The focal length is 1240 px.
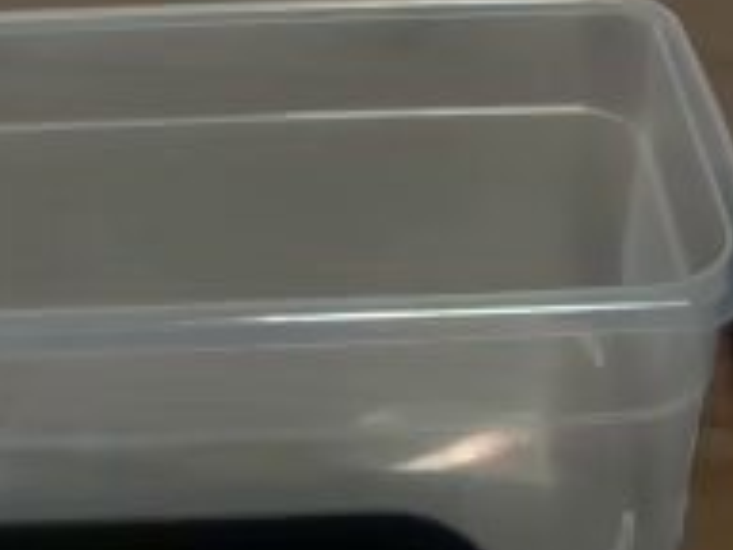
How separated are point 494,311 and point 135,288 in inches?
7.20

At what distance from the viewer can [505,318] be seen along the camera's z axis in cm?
22.8

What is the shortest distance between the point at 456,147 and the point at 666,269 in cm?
7.9

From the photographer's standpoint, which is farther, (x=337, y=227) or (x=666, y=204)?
(x=337, y=227)

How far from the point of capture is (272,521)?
0.26 meters

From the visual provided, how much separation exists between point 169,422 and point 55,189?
135mm

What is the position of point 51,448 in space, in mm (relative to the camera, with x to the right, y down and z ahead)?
(-64, 35, 260)

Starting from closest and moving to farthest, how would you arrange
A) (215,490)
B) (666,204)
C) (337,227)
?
(215,490), (666,204), (337,227)

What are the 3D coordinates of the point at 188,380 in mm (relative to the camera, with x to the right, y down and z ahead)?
(-34, 20, 244)

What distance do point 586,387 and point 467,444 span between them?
0.091 feet

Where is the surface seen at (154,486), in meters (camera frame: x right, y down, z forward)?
(-0.044, 0.044, 0.269)

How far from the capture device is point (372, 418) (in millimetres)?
250

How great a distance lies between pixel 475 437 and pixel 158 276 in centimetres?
15.7

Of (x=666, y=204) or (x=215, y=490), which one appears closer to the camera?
(x=215, y=490)

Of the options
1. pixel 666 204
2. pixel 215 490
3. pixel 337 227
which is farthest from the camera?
pixel 337 227

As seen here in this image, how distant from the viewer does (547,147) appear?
348mm

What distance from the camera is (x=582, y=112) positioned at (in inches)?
13.37

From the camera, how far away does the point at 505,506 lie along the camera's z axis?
269mm

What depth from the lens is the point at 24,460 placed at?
10.38 inches

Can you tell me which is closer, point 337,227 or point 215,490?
point 215,490

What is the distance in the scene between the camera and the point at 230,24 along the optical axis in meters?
0.33

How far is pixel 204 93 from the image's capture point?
34.5 centimetres

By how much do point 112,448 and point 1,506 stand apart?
0.03 m
